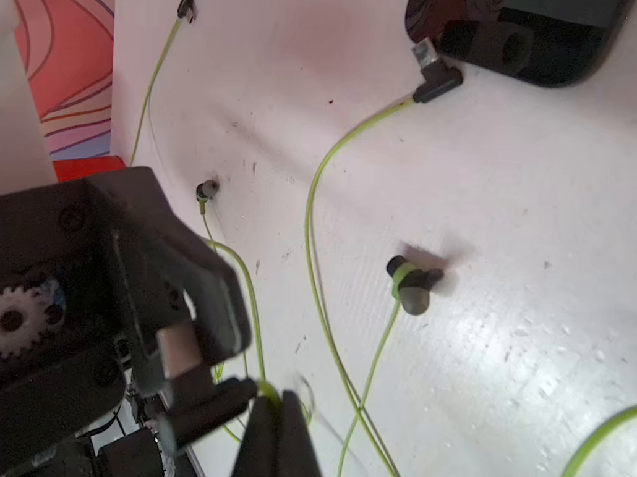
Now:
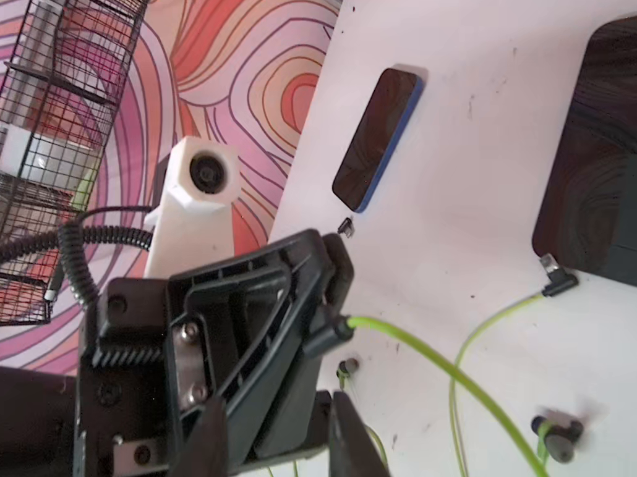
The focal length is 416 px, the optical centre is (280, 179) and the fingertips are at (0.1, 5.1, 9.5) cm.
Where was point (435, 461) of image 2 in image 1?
[294, 289]
